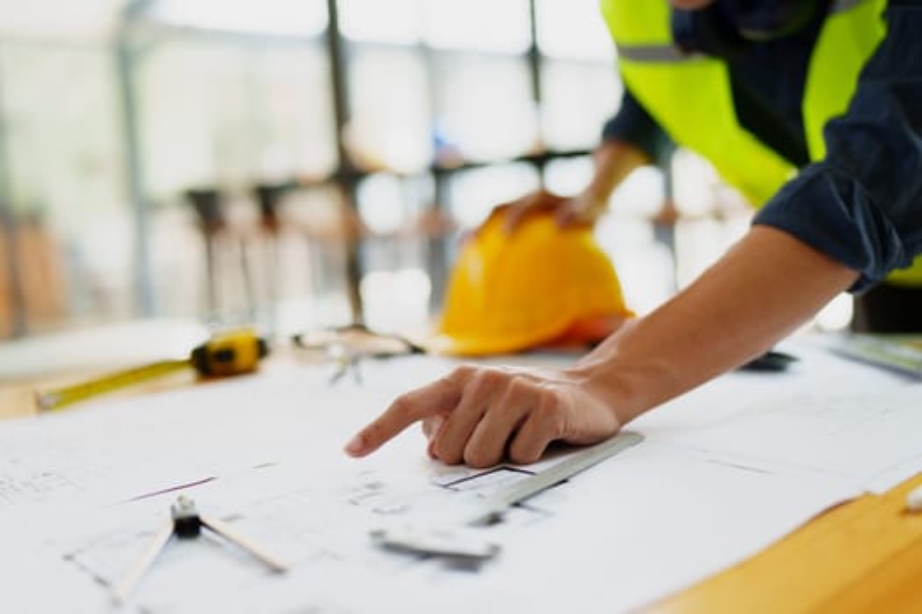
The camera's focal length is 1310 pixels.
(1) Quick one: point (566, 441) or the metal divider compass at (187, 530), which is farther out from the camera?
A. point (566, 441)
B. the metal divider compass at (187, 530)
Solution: A
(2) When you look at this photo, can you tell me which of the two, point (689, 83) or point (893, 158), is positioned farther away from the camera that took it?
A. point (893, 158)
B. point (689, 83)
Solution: B
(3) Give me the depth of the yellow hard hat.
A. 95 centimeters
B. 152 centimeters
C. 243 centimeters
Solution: B
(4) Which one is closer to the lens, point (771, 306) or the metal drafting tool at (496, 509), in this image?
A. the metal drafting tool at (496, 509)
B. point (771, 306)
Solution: A
